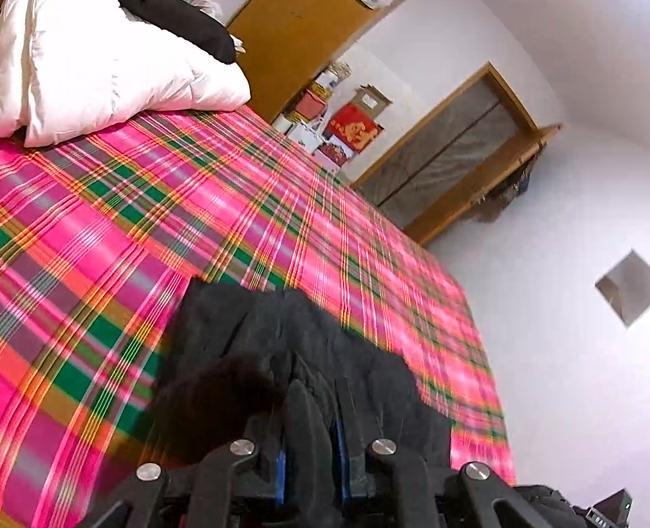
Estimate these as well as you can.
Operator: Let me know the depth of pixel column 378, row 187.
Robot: 3.21 m.
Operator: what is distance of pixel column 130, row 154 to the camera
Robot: 0.49 m.
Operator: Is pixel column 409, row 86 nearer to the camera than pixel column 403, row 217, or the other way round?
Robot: Pixel column 409, row 86.
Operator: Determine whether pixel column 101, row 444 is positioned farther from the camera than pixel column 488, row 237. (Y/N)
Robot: N.
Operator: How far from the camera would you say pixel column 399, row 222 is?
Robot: 3.47 m.
